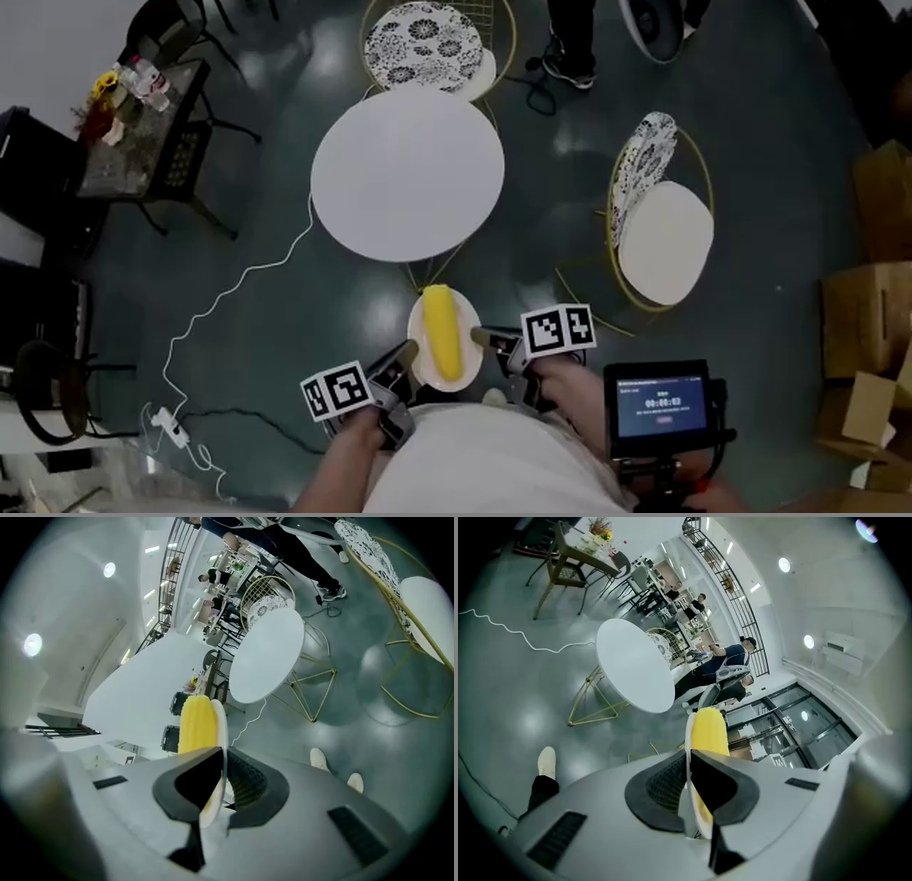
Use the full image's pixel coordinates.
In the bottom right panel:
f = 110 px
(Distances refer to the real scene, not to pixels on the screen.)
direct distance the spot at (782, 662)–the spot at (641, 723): 6.67 m.
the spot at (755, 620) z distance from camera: 3.59 m.
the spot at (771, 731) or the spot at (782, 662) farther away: The spot at (782, 662).
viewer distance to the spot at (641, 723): 1.17 m.
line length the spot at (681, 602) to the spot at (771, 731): 6.00 m.
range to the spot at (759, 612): 3.36 m.
